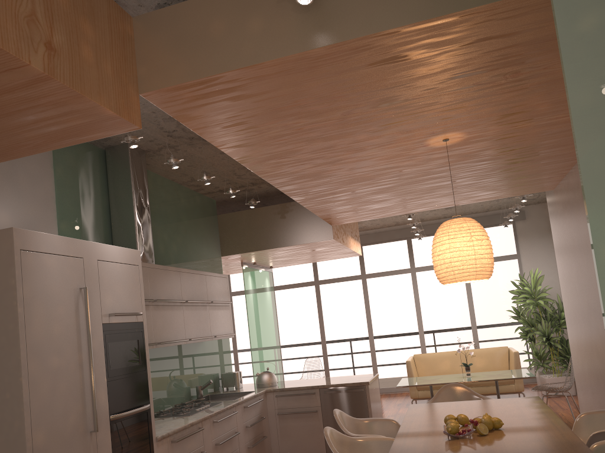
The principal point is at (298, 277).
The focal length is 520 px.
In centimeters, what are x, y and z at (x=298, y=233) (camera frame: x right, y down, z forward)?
(-1, -56, 675)

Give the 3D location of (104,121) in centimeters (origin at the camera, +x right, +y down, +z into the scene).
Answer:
(-89, -72, 239)

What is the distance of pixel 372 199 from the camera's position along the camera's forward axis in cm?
539

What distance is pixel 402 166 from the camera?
4296 mm

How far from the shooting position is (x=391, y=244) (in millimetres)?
10787

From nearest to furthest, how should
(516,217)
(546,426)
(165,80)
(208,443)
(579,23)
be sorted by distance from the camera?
(579,23) → (165,80) → (546,426) → (208,443) → (516,217)

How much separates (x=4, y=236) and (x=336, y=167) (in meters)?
2.39

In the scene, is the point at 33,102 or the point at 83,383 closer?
the point at 33,102

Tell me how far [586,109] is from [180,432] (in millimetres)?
3776

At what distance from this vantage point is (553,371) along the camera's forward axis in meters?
9.23

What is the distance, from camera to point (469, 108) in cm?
319

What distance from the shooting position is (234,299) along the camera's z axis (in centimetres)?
1171

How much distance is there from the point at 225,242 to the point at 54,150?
3.06 metres

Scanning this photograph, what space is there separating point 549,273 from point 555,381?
2.45 metres

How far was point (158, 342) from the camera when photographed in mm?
4576

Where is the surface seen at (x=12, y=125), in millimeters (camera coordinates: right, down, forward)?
(-1280, -679, 2330)

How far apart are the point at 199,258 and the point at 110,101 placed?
4162mm

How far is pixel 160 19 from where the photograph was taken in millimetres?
2532

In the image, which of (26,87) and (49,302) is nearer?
(26,87)

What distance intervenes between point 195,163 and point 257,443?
301cm

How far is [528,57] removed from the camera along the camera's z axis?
261 centimetres

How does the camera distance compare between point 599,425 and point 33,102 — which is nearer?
point 33,102

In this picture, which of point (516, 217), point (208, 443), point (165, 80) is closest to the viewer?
point (165, 80)
